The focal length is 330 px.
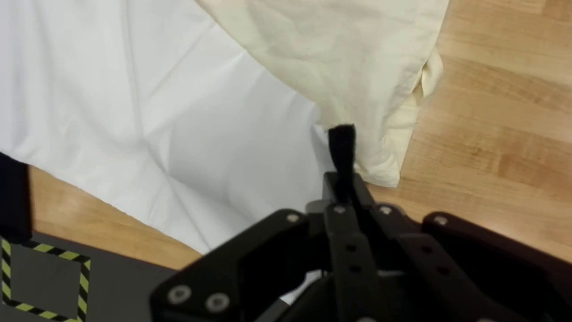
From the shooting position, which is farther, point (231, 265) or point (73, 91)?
point (73, 91)

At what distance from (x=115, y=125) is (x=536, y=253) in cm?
39.2

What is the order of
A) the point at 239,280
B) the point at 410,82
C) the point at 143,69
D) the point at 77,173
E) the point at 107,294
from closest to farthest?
1. the point at 239,280
2. the point at 410,82
3. the point at 143,69
4. the point at 77,173
5. the point at 107,294

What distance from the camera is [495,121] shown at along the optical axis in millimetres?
325

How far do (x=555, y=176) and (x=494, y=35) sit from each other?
156mm

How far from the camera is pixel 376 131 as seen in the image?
0.32 metres

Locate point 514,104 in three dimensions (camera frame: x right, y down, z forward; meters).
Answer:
(0.221, -0.055, 0.318)

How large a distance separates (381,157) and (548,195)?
178mm

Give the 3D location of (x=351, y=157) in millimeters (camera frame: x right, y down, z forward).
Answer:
(30, -2, 151)

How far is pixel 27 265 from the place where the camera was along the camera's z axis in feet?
5.15

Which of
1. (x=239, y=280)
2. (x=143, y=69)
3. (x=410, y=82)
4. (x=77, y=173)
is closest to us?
(x=239, y=280)

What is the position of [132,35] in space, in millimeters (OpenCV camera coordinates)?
(-160, -132, 342)

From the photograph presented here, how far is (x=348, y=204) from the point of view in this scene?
0.439 feet

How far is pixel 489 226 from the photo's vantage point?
0.35 m

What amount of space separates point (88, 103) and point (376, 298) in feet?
1.29

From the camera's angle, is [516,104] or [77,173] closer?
[516,104]

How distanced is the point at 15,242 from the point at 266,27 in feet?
1.39

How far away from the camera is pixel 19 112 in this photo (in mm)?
383

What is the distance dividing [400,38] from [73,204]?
42.2cm

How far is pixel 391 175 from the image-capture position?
13.26 inches

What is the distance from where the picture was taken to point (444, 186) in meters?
0.35

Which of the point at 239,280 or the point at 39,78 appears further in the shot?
the point at 39,78

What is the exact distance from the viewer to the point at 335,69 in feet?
1.07
